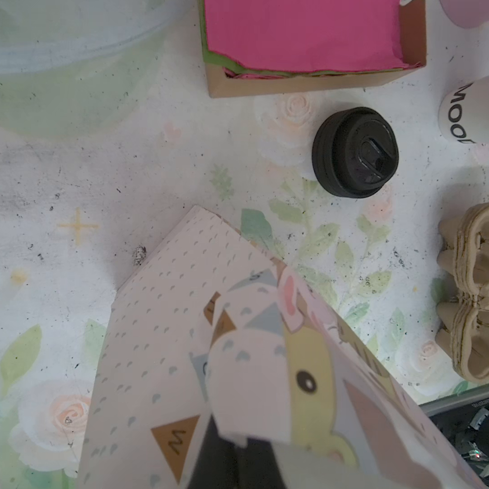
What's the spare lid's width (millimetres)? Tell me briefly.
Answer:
92 mm wide.
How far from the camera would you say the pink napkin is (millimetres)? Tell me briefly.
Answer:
About 269 mm from the camera.
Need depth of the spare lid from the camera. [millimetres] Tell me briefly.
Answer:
I'd estimate 310 mm.
